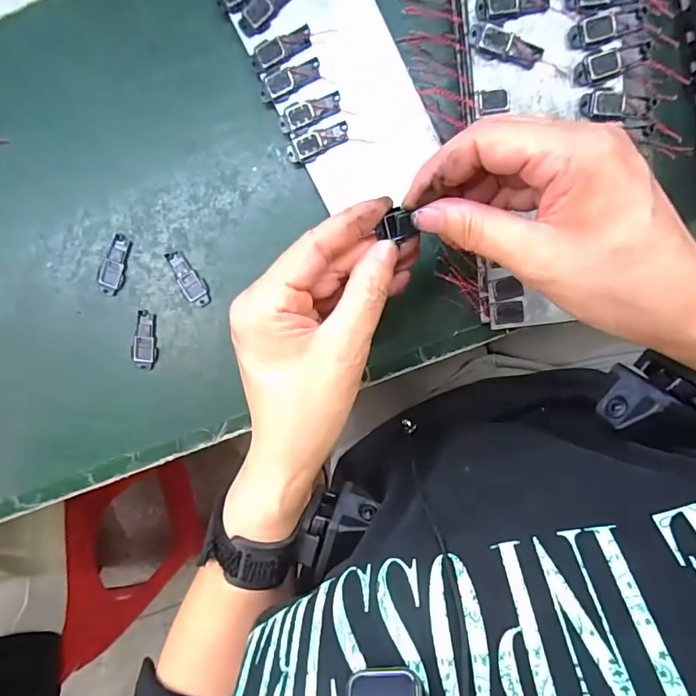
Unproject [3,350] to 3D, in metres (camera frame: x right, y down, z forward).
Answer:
(-0.237, 0.002, 0.325)

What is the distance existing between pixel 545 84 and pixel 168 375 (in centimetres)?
29.2

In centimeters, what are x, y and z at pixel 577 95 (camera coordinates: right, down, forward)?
(12.6, -13.9, 26.1)

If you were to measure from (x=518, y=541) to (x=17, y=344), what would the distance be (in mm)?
334

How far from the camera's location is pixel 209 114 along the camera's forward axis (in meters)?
0.299

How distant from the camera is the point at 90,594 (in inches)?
28.24

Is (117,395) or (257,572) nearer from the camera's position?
(257,572)

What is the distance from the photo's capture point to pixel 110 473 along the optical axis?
1.094 ft

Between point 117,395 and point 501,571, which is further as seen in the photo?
point 117,395

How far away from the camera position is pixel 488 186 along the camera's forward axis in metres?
0.230

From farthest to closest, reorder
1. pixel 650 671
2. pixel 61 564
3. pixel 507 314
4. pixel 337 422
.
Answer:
pixel 61 564 > pixel 507 314 > pixel 337 422 > pixel 650 671

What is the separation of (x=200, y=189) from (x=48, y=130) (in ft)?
0.342

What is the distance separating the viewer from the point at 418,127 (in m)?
0.288

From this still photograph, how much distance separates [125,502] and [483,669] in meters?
1.093

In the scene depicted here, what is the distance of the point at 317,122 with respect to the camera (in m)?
0.290

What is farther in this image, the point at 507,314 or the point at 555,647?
the point at 507,314

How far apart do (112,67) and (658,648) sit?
0.398 m

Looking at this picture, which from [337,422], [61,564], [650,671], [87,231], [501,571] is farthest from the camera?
[61,564]

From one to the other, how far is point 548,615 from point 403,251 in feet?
0.551

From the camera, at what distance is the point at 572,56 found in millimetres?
257

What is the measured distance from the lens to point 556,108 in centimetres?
26.3

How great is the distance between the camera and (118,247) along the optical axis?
1.026 ft

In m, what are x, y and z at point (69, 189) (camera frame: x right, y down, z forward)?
(-0.183, -0.104, 0.310)
